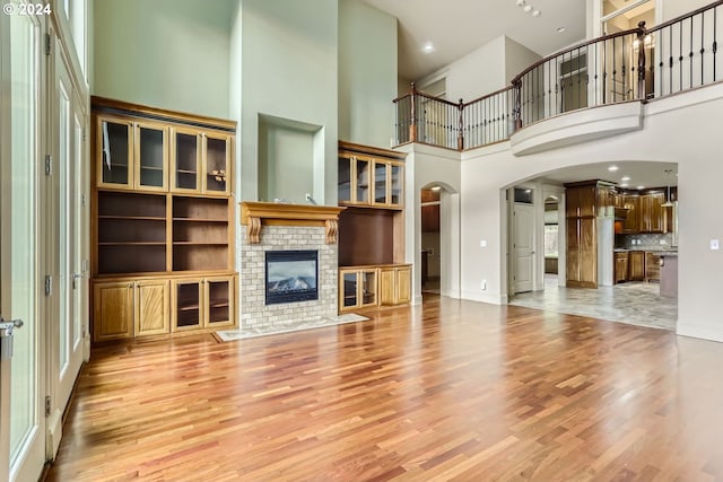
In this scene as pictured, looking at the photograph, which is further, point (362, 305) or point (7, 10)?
point (362, 305)

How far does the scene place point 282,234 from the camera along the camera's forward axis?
18.0 feet

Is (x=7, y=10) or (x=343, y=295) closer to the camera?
(x=7, y=10)

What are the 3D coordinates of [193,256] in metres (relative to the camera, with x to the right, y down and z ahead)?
(-2.48, 0.23, 5.38)

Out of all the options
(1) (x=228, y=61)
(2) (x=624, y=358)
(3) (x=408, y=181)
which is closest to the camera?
(2) (x=624, y=358)

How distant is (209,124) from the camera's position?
520 centimetres

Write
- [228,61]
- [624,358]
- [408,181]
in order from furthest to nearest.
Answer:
[408,181]
[228,61]
[624,358]

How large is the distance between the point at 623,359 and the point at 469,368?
5.60 ft

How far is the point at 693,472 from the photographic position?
6.46 feet

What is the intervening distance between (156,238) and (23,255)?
3.52 m

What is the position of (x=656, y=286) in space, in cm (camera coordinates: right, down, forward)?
(788, 121, 970)

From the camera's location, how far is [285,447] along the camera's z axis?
7.23 ft

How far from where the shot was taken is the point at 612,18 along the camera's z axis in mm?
6586

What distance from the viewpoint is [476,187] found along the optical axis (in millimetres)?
7504

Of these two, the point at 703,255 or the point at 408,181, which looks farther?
the point at 408,181

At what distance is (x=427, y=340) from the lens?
4.54 m

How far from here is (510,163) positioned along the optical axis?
22.7ft

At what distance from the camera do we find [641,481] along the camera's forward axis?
1.89m

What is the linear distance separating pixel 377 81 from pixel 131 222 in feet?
16.7

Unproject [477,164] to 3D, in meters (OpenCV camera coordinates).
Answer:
(2.39, -1.58, 7.49)

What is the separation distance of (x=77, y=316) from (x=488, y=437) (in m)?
3.75

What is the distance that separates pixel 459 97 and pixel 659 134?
15.3 feet

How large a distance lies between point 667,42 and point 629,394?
5.98 meters
